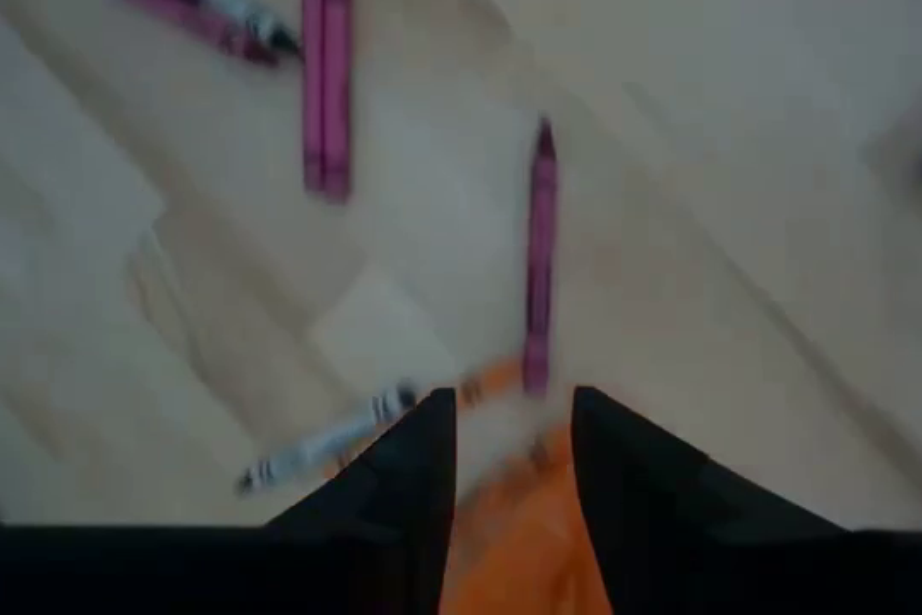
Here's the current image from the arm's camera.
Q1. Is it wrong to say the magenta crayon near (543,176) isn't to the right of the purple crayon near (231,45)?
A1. Yes

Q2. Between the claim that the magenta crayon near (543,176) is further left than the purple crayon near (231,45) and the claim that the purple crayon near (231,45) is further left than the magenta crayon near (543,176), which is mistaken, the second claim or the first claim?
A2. The first claim

